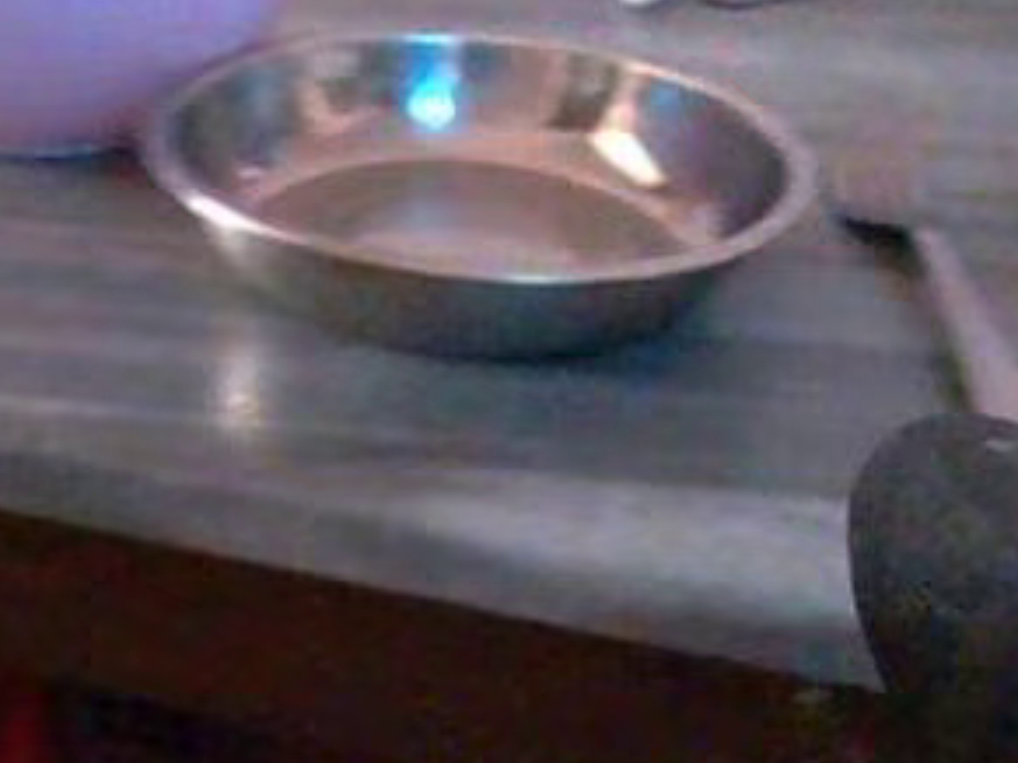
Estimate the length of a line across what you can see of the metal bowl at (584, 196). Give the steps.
Real span ≈ 12.8 cm
Endpoints: (176, 196), (809, 196)
Apparent span = 809 − 176 = 633 px
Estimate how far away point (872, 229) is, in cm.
33.8
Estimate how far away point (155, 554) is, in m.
0.257
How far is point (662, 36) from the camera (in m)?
0.471
